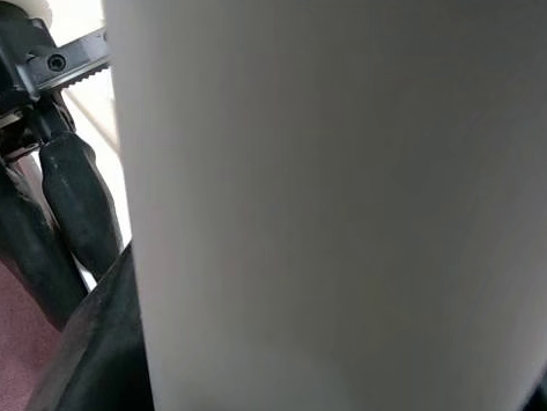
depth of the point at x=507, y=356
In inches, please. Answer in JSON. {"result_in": 2.6}
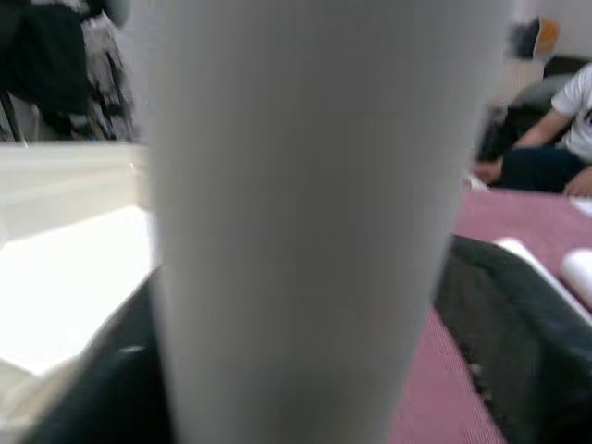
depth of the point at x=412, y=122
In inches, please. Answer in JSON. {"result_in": 2.0}
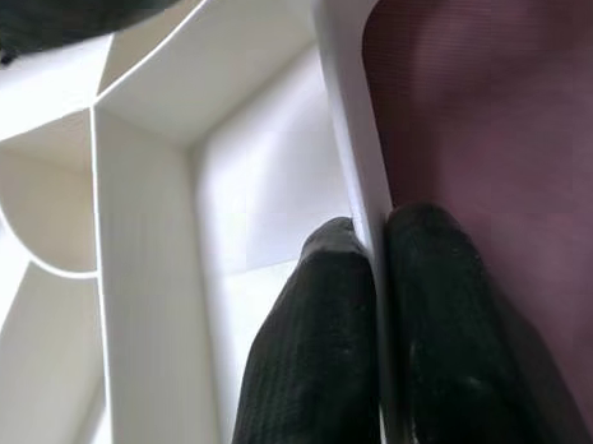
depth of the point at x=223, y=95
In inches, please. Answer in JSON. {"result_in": 6.1}
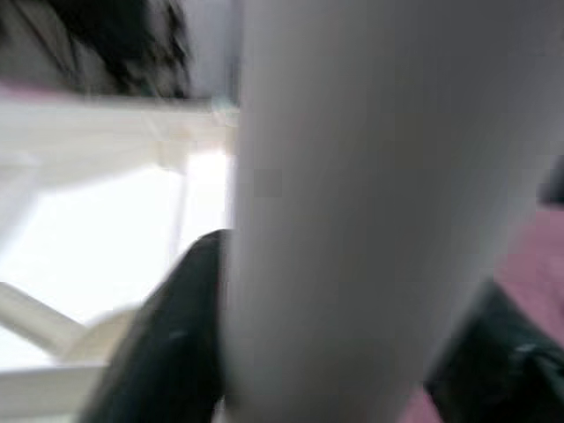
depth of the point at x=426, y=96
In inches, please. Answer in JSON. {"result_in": 1.6}
